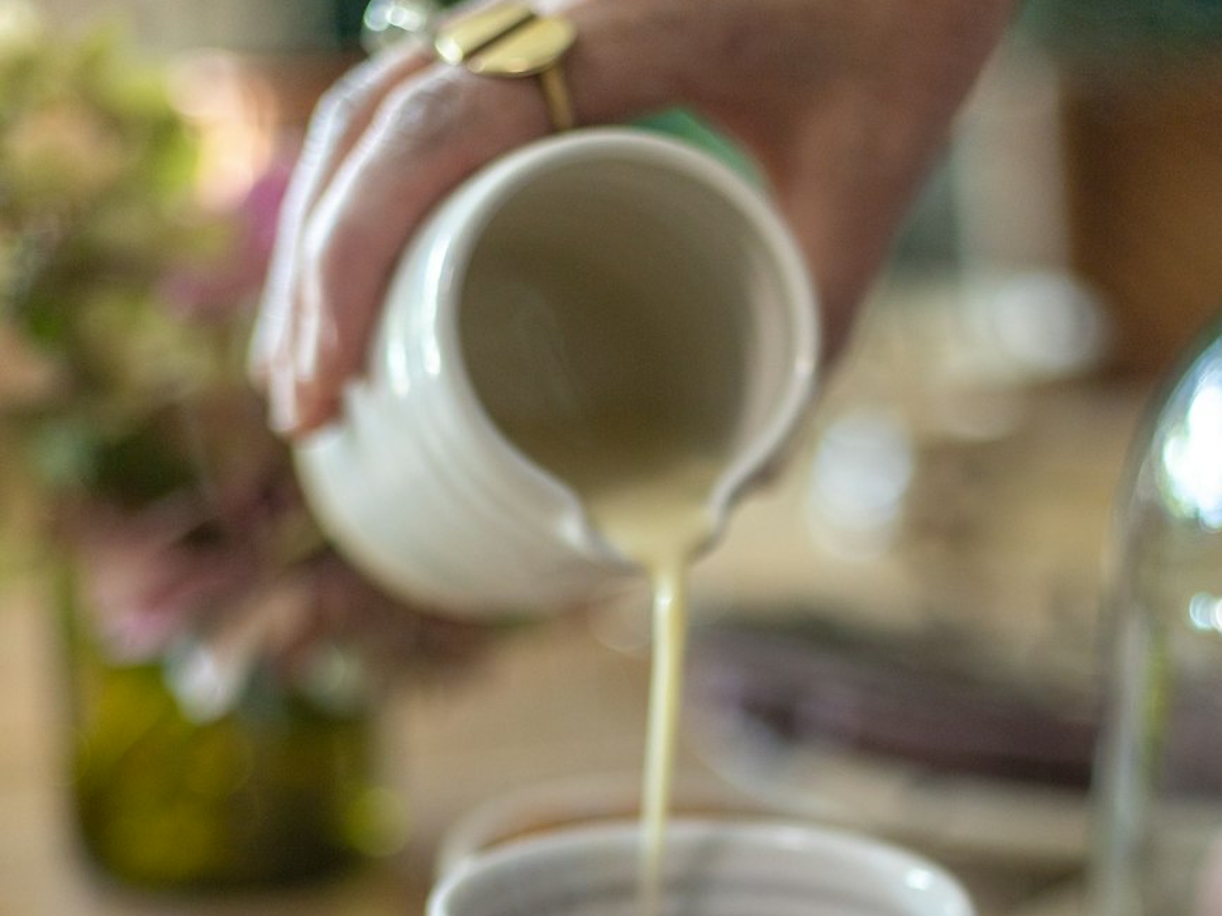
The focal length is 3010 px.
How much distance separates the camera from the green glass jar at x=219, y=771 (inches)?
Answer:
The camera is 27.3 inches from the green glass jar at x=219, y=771.
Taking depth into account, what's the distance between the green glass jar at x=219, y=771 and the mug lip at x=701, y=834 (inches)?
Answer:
That's roughly 8.2 inches.
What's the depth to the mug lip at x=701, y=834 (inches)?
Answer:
Its depth is about 20.4 inches.
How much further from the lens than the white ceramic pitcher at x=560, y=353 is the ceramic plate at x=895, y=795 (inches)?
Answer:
The ceramic plate at x=895, y=795 is farther by 4.4 inches.
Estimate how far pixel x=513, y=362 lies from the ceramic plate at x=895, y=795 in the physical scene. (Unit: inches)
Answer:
It's about 6.3 inches.
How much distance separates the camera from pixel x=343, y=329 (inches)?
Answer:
20.2 inches or so.
